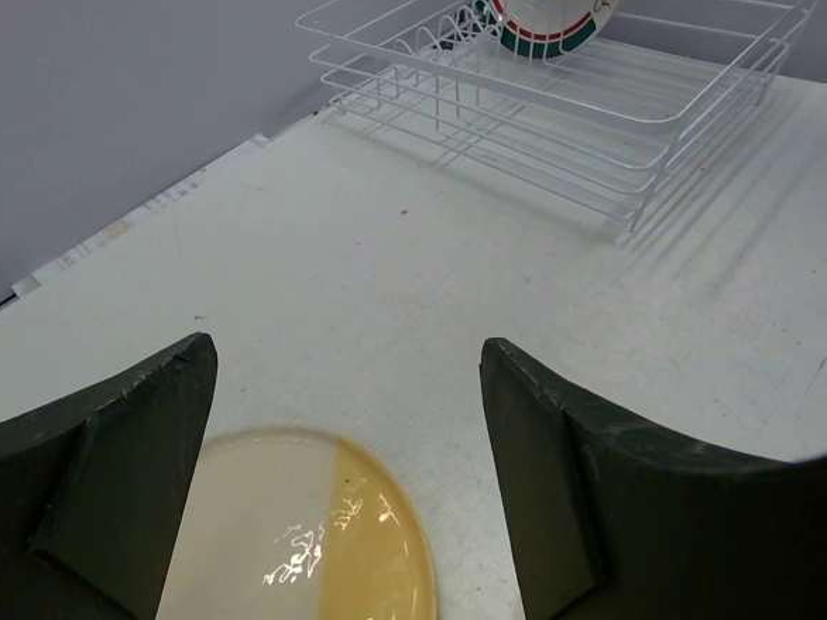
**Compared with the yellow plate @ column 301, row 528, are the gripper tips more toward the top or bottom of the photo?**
Top.

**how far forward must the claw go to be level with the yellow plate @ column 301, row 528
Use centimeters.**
Roughly 1.5 centimeters.

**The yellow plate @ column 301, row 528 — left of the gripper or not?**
Yes.

